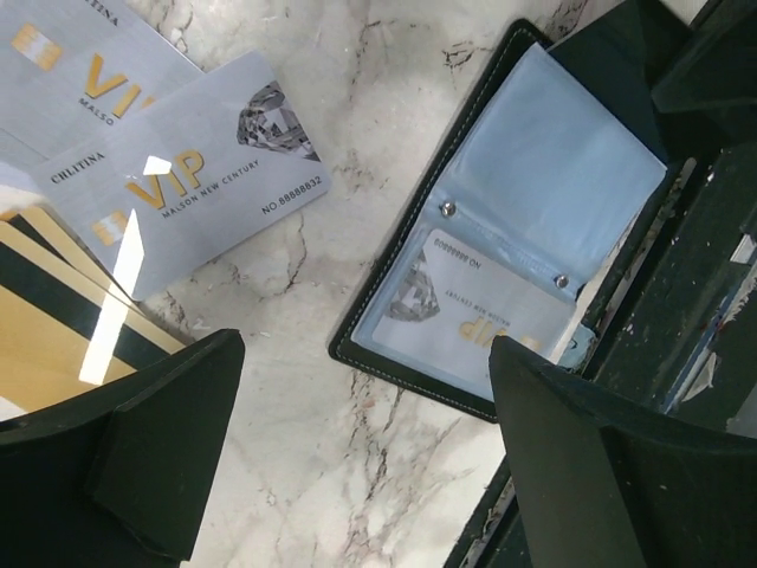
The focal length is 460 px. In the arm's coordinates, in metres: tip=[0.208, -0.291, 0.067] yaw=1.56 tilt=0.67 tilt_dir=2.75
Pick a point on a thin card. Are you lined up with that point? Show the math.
Thin card: pixel (458, 301)
Where the gripper would land, going straight down: (331, 303)
Error right in the picture ~ 0.055 m
Error up in the picture ~ 0.000 m
Picture right, in the arm's axes = (cos(yaw), sin(yaw)) = (cos(1.56), sin(1.56)) = (0.011, 1.000)
Picture up, in the arm's axes = (-sin(yaw), cos(yaw)) = (-1.000, 0.011)
Move = error right * picture right + error up * picture up = 0.055 * (0.011, 1.000) + 0.000 * (-1.000, 0.011) = (0.001, 0.055) m
Goal = tip + move = (0.208, -0.291) + (0.001, 0.055) = (0.209, -0.236) m
Length of the move = sqrt(0.001**2 + 0.055**2) = 0.055 m
Lined up (within 0.02 m)? 0.055 >= 0.02, so no
